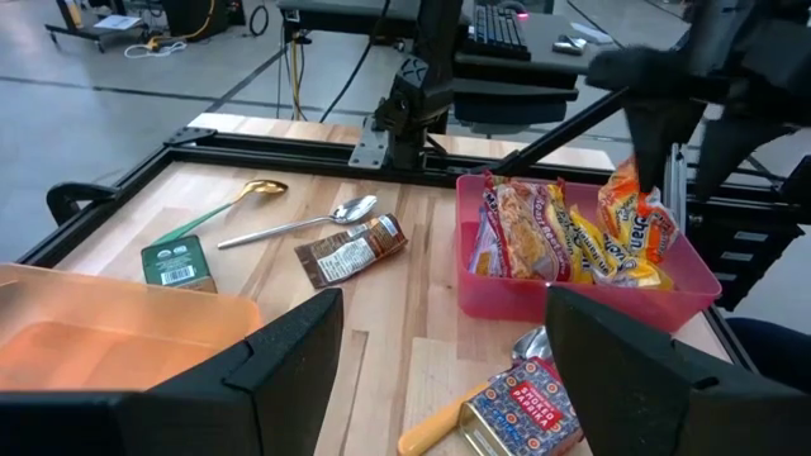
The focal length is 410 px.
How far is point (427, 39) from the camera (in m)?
0.498
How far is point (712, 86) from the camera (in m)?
0.297
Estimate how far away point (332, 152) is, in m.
0.670
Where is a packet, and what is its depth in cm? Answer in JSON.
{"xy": [342, 253], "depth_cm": 48.7}
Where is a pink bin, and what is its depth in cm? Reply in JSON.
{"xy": [497, 298], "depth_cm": 40.8}
